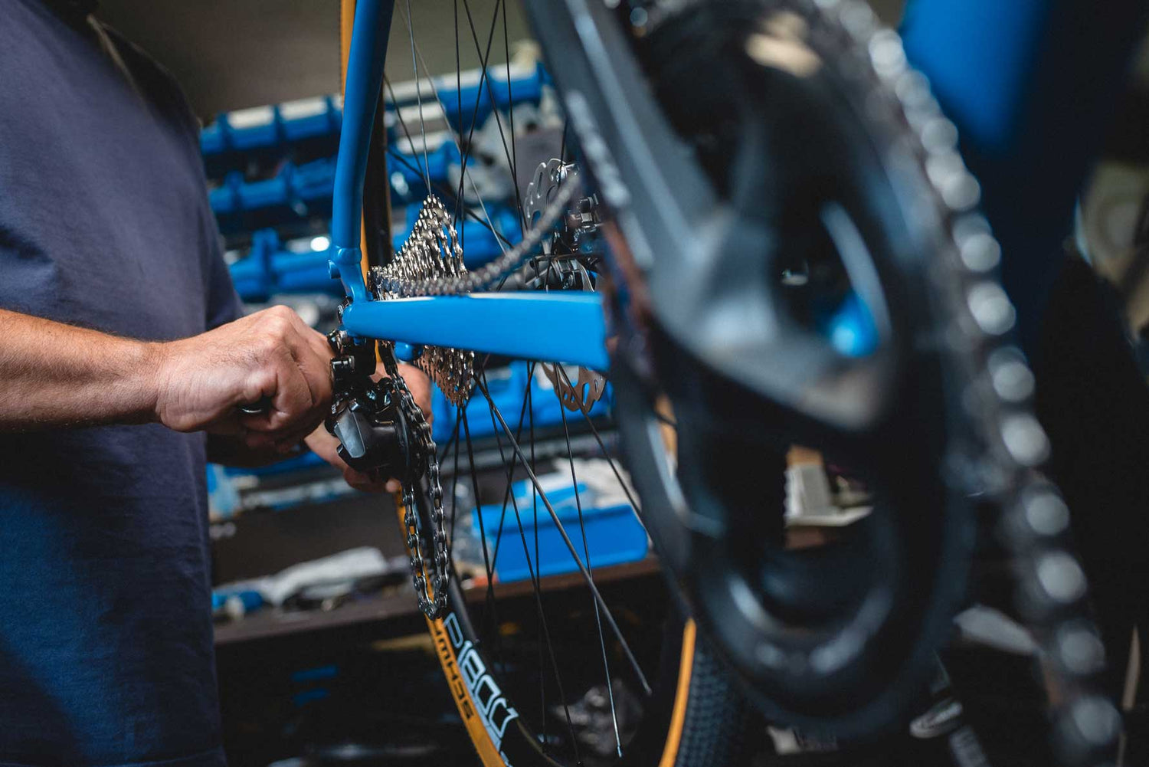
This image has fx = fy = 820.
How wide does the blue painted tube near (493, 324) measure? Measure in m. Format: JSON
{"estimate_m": 0.028}
